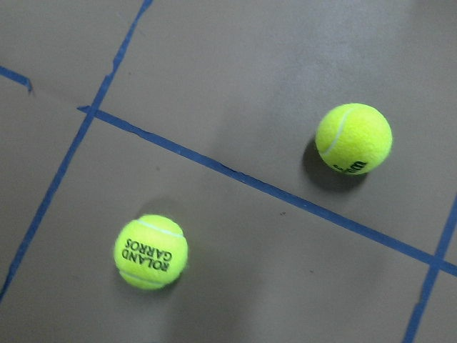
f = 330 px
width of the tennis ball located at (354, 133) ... 0.065 m.
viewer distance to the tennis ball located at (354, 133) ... 0.291 m.
